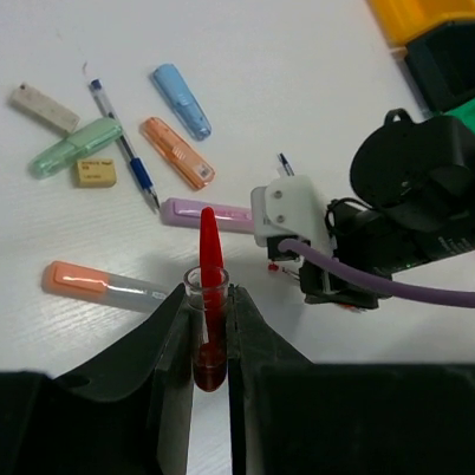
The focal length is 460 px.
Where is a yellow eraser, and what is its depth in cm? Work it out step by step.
Pixel: (96, 173)
Endpoints: (77, 173), (115, 173)
Size in pixels = 115 - 77 = 38 px
Real size ≈ 3.2 cm
Distance from the camera = focal length · real size / size in pixels = 460 · 3.2 / 38 = 38.7 cm
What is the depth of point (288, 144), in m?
0.548
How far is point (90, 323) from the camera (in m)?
0.368
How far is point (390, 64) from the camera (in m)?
0.723
